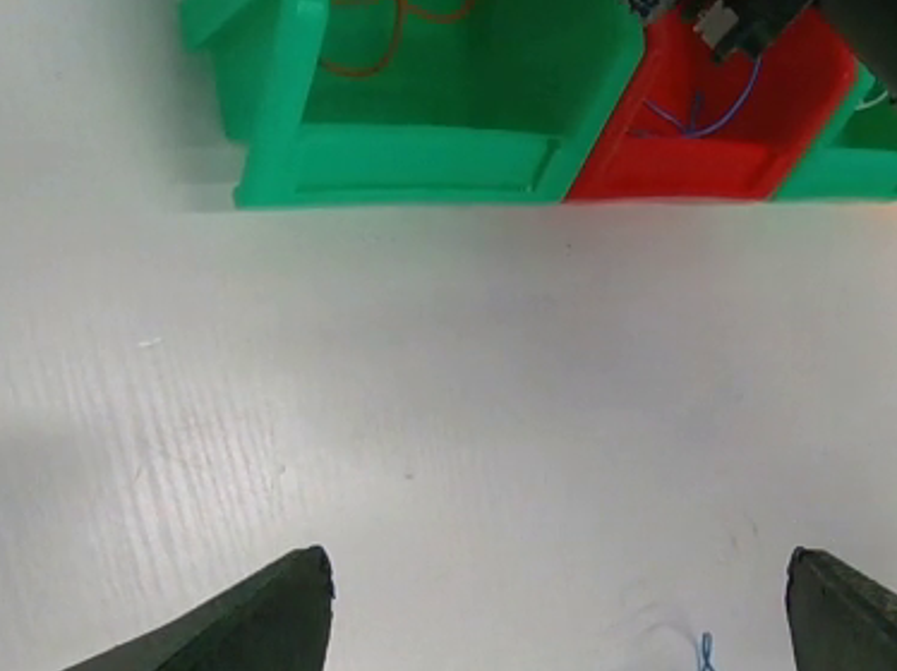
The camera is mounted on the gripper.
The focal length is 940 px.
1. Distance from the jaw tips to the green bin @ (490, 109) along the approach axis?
Approximately 24.1 centimetres.
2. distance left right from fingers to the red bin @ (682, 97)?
5.2 centimetres right.
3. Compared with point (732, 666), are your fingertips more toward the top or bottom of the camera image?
Top.
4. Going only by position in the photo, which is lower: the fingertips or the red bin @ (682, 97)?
The fingertips.
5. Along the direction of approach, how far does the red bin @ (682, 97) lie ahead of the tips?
Approximately 30.5 centimetres.
